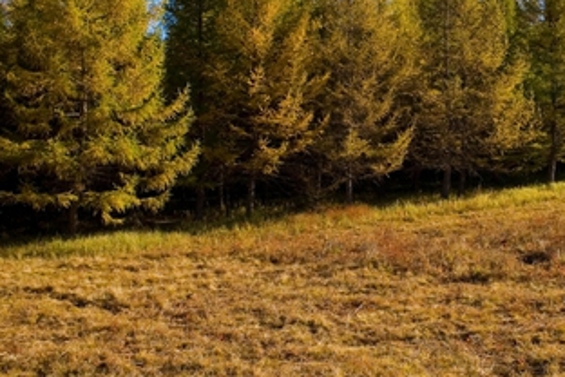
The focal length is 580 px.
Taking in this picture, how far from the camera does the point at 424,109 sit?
78.3 ft

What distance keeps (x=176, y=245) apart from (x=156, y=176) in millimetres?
2986

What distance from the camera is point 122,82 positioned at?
18.4 meters

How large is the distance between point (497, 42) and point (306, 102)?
847 centimetres

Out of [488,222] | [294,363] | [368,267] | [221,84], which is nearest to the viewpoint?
[294,363]

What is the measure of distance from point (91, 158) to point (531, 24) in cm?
1975

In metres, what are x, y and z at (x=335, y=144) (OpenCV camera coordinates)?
(2.14, -1.74, 22.17)

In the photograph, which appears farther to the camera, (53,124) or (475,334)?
(53,124)

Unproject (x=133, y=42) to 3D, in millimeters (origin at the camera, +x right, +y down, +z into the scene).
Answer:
(-4536, -4597, 18728)

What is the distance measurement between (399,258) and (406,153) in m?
11.1

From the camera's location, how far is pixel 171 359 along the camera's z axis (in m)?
8.74

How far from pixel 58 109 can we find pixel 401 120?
553 inches

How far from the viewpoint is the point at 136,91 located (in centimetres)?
1858

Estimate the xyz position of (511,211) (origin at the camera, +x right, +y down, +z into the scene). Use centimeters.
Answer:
(812, 80, 1952)

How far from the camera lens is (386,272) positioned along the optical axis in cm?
1286

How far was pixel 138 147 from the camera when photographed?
18.6 m

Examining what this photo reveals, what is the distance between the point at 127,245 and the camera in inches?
689

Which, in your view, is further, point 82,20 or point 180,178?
point 180,178

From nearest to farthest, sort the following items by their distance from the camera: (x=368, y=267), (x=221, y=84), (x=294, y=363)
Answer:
(x=294, y=363) < (x=368, y=267) < (x=221, y=84)

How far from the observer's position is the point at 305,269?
1382 centimetres

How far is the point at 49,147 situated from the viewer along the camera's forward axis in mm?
17709

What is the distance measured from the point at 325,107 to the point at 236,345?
15.2 metres

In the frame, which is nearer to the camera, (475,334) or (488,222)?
(475,334)
